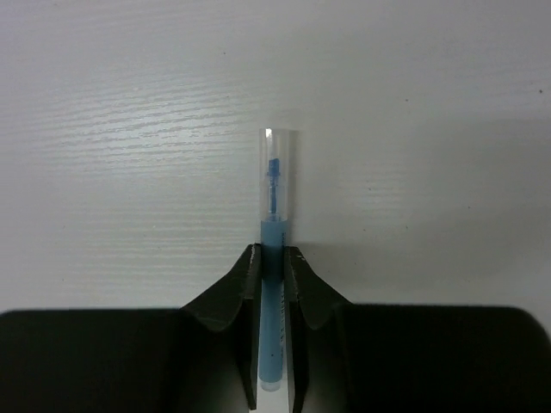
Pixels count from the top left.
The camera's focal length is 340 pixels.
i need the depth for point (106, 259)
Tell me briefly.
The camera is separated from point (106, 259) by 16.6 cm.
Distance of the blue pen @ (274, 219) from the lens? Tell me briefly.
From the viewpoint of this photo, the blue pen @ (274, 219) is 14.8 cm away.
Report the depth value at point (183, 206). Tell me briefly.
Point (183, 206) lies at roughly 15.7 cm from the camera.
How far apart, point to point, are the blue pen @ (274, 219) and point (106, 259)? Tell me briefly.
The estimated distance from point (106, 259) to the blue pen @ (274, 219) is 8.7 cm.
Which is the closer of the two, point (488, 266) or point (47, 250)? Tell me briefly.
The nearer to the camera, of point (488, 266) and point (47, 250), is point (488, 266).
